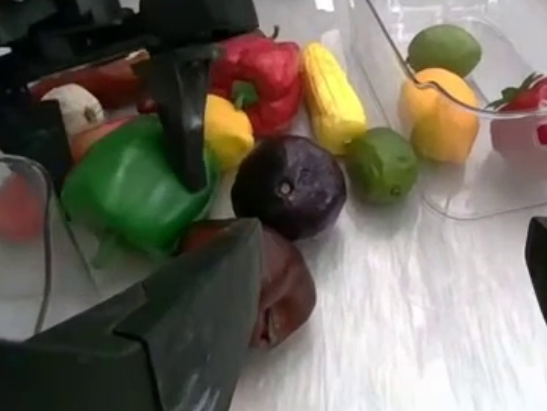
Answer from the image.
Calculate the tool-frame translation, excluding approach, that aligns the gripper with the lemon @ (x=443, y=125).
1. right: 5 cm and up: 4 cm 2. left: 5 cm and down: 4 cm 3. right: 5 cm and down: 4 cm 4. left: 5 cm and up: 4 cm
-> 3. right: 5 cm and down: 4 cm
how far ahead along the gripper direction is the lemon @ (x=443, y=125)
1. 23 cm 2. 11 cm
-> 1. 23 cm
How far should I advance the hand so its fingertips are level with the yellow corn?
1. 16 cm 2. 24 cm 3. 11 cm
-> 2. 24 cm
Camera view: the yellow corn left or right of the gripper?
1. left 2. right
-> 1. left
